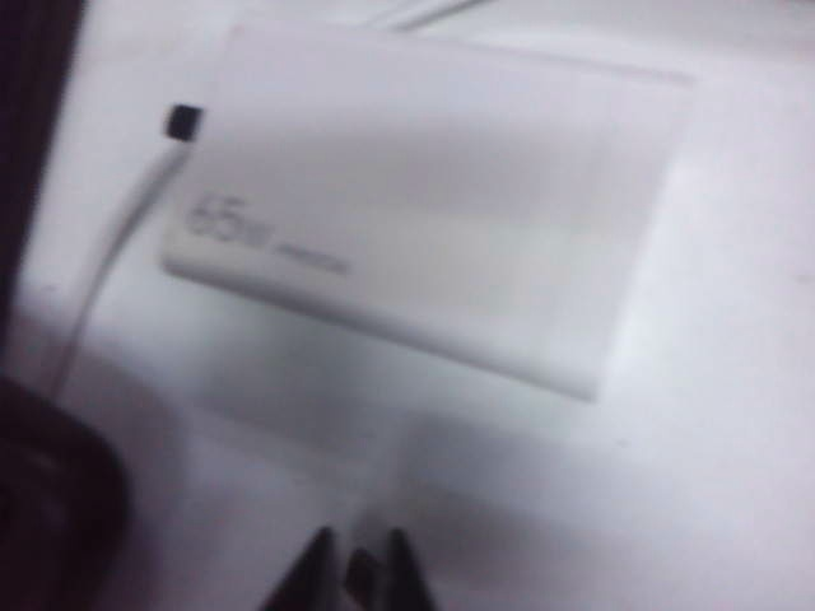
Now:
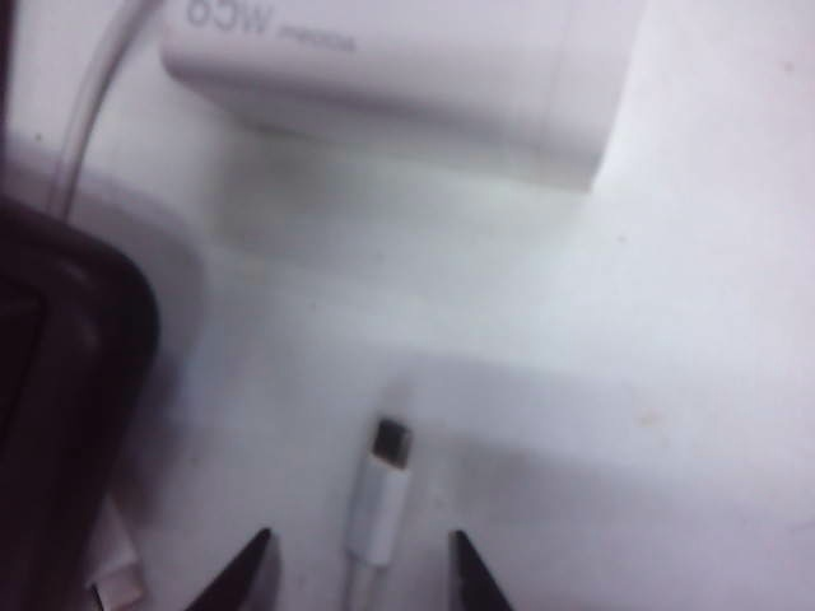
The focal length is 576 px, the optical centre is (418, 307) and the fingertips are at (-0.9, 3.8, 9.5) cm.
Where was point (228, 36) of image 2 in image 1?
[226, 246]
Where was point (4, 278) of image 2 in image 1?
out of view
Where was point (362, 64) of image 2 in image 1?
[357, 289]
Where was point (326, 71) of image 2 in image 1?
[322, 291]
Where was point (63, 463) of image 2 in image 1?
out of view
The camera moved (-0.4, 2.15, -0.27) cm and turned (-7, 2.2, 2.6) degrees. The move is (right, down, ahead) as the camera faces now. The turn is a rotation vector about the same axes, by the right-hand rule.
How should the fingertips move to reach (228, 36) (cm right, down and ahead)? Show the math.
Same point in image 1: (226, 246)
Lens distortion: small
Corrected for the turn = (226, 246) rotated by (7, -2.2, -2.6) degrees = (193, 182)
Parallax in y = 182 - 36 = 146 px
Pixels from centre = 182 - 307 = -125 px
Depth = (focal length * move down - pixels from centre * move ahead) / parallax = (576 * 2.15 - (-125) * (-0.27)) / 146 = (1238.4 - 33.75) / 146 = 1204.65 / 146 = 8.3 cm
Right of the camera = (x - centre x) * depth / focal length = (228 - 418) * 8.3 / 576 = -2.7 cm
Down from the camera = (y - centre y) * depth / focal length = (36 - 307) * 8.3 / 576 = -3.9 cm
From the fingertips = (right, down, depth) - fingertips = (-2.7, -3.9, 8.3) - (-0.9, 3.8, 9.5) = (-1.8, -7.7, -1.2) cm
If I closed now, would that point be between the fingertips? no
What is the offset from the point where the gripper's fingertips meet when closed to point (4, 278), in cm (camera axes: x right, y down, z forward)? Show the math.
Same point in image 1: out of view, so can't triangulate
Depth ≈ 8.7 cm
Right of the camera = (x - centre x) * depth / focal length = (4 - 418) * 8.7 / 576 = -6.3 cm
Down from the camera = (y - centre y) * depth / focal length = (278 - 307) * 8.7 / 576 = -0.4 cm
From the fingertips = (right, down, depth) - fingertips = (-6.3, -0.4, 8.7) - (-0.9, 3.8, 9.5) = (-5.4, -4.2, -0.8) cm
If I closed now, would that point be between the fingertips? no
